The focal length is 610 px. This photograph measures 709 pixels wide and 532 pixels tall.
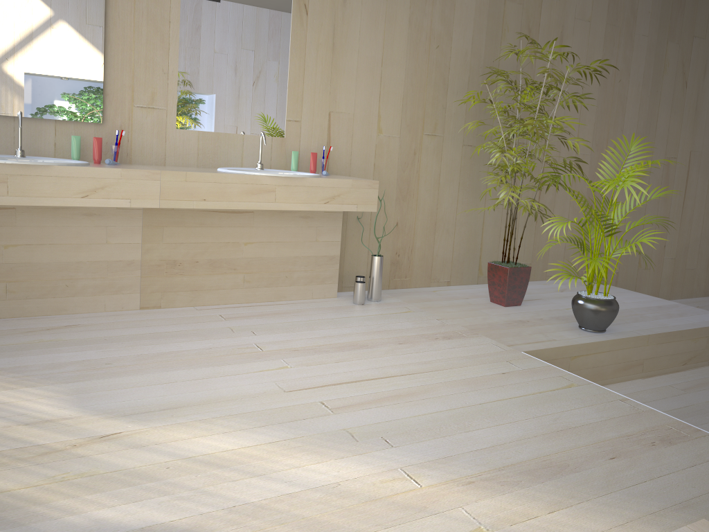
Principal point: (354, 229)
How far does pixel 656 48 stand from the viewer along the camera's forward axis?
5.29 metres

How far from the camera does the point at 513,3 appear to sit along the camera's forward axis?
444 centimetres

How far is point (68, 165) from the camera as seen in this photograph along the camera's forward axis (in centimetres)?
270

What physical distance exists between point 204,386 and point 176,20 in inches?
79.6

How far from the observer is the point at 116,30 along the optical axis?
10.4 ft

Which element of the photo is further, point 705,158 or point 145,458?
point 705,158

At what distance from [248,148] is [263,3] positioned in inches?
32.9

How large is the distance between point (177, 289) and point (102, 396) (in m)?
1.24

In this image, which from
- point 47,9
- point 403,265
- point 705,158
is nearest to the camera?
point 47,9

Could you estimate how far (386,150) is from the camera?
409 cm

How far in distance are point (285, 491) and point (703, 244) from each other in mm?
5740

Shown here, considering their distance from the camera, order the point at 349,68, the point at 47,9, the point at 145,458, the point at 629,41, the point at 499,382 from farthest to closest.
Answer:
the point at 629,41, the point at 349,68, the point at 47,9, the point at 499,382, the point at 145,458

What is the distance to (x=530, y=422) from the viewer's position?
2.22 metres

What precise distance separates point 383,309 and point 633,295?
218cm

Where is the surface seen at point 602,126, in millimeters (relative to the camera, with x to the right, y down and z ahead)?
(2063, -854, 5094)

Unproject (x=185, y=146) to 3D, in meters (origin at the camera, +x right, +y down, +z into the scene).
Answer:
(-0.95, -0.46, 3.43)

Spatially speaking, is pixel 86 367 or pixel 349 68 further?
pixel 349 68

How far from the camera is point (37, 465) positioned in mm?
1695

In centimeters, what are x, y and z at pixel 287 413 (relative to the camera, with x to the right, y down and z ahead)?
(-23, 64, 215)

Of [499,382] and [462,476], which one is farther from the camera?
[499,382]

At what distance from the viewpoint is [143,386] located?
7.52ft

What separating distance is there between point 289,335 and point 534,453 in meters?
1.41

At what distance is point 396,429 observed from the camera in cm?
208
